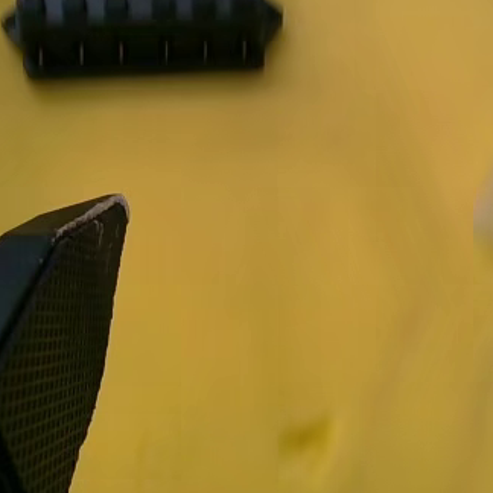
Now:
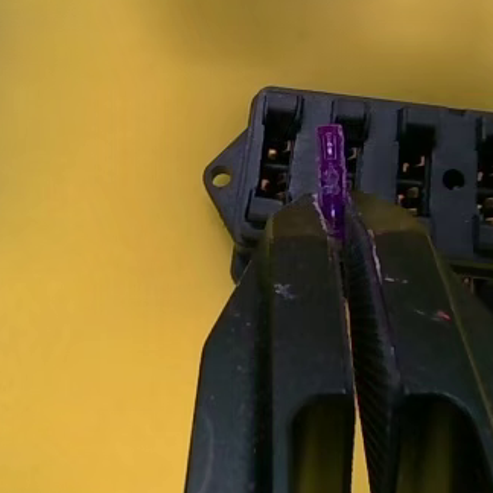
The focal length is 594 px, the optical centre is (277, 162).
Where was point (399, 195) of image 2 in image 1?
[113, 2]
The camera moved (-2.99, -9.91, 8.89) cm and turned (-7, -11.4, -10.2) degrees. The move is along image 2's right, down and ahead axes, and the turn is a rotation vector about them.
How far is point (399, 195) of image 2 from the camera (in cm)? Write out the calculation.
Same point in image 1: (113, 2)
Lens distortion: small
Corrected for the turn = (113, 2) rotated by (7, 11.4, 10.2) degrees = (268, -89)
Parallax in y = -89 - 195 = -284 px
Pixels from centre = -89 - 162 = -251 px
Depth = (focal length · move down - pixels from centre · move ahead) / parallax = (594 · (-9.91) - (-251) · 8.89) / (-284) = (-5886.54 - (-2231.39)) / (-284) = -3655.15 / (-284) = 12.9 cm
